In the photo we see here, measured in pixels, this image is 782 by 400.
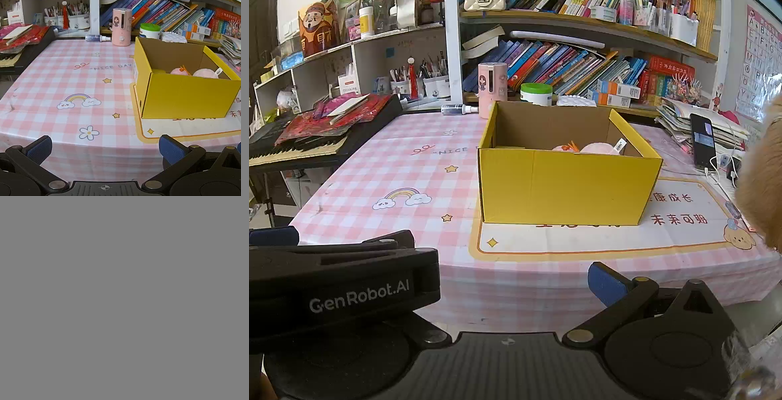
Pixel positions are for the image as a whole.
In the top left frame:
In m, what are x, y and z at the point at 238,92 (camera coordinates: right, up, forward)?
(0.440, 0.019, 0.495)

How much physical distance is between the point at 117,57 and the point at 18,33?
48.0 cm

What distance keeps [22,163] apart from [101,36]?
0.73 meters

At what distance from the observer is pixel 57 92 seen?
1.375ft

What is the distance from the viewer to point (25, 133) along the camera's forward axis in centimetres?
30.3

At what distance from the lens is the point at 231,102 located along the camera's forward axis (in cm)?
35.1

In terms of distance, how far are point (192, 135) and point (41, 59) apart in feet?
1.89

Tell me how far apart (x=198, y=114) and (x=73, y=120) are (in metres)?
0.29

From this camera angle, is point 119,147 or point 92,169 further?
point 92,169

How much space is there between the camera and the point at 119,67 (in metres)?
0.55

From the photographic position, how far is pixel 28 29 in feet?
2.15

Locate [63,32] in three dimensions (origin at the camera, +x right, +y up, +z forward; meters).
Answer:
(-0.312, 0.364, 0.824)

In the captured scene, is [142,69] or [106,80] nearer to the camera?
[142,69]

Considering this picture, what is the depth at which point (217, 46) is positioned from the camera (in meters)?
0.80

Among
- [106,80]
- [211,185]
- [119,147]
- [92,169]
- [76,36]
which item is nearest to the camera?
[211,185]

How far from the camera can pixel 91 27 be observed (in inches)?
28.64

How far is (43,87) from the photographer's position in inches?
17.05
